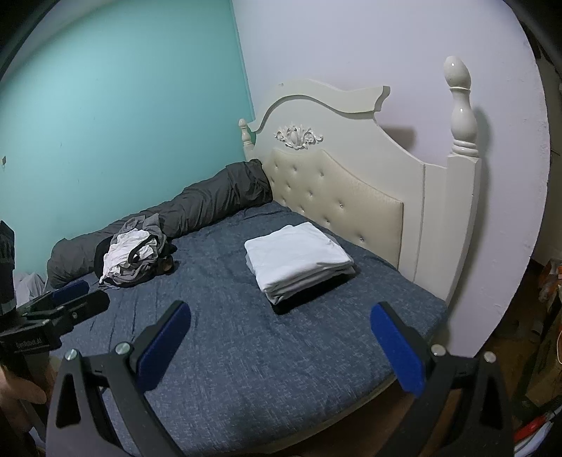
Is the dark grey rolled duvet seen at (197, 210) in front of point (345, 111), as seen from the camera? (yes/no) No
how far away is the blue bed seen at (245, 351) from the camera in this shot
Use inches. 19.2
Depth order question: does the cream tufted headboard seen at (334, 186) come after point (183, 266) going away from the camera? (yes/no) No
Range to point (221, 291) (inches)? 28.4
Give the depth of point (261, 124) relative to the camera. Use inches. 41.4
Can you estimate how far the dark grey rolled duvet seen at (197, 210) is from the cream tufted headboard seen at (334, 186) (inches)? 32.4
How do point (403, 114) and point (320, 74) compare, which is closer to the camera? point (403, 114)
